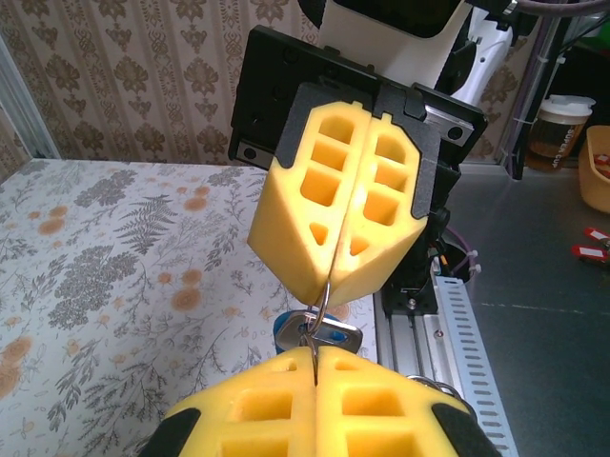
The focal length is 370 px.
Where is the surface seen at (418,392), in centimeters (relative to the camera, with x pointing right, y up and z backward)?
(2.0, -3.0, -6.8)

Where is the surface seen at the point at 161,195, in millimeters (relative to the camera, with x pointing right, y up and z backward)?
(-273, 62, -690)

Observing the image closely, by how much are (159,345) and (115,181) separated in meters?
0.410

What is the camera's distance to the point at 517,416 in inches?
15.44

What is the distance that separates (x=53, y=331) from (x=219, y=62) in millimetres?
524

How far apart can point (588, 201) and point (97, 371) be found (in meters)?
0.803

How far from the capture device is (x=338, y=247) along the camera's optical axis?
0.100 metres

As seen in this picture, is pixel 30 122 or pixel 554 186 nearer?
pixel 554 186

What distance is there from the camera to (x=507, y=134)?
732 millimetres

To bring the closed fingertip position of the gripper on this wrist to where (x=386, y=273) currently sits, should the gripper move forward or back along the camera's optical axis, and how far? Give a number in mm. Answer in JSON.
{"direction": "forward", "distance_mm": 24}

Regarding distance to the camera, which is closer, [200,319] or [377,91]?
[377,91]

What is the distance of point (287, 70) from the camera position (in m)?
0.139

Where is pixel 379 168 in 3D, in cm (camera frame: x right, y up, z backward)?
(2.3, 1.9, -11.8)

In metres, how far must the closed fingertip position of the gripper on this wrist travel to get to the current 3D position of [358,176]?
0.055

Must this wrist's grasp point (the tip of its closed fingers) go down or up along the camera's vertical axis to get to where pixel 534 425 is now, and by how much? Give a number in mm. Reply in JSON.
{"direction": "down", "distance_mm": 172}

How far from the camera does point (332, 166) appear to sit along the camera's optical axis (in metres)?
0.118

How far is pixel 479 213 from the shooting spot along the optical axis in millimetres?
652

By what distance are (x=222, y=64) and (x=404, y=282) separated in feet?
1.701

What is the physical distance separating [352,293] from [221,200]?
1.961 ft

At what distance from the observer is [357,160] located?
0.377 feet

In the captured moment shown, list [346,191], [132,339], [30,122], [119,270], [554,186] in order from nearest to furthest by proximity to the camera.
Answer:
[346,191], [132,339], [119,270], [554,186], [30,122]

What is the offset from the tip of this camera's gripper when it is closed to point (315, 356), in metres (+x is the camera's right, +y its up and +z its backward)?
(0.000, 0.005, 0.010)

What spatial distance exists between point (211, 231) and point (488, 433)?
46.6 cm

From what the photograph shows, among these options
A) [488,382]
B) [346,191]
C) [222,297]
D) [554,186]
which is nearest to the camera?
[346,191]

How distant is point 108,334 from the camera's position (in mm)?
464

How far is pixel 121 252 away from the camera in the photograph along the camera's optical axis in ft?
1.884

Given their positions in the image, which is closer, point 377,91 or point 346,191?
point 346,191
